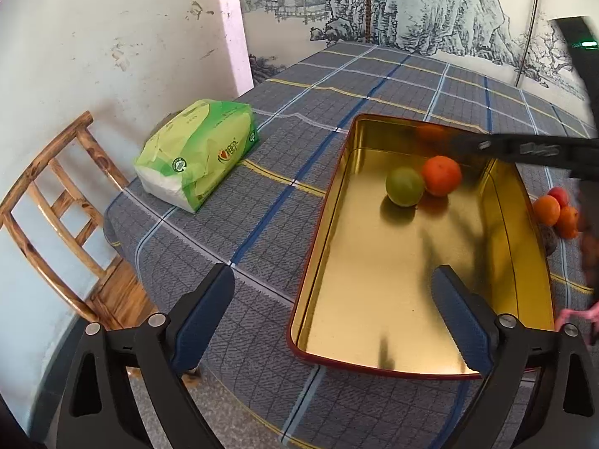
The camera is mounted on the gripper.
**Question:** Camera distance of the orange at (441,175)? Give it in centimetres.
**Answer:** 23.4 centimetres

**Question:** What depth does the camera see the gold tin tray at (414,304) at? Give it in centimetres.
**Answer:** 17.9 centimetres

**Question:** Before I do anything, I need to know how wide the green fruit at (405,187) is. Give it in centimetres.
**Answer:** 3.8 centimetres

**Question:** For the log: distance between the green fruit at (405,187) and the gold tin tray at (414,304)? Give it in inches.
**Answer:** 4.0 inches

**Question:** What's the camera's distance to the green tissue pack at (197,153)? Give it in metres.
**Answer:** 0.232 metres

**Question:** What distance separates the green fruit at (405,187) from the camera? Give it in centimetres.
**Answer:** 22.3 centimetres

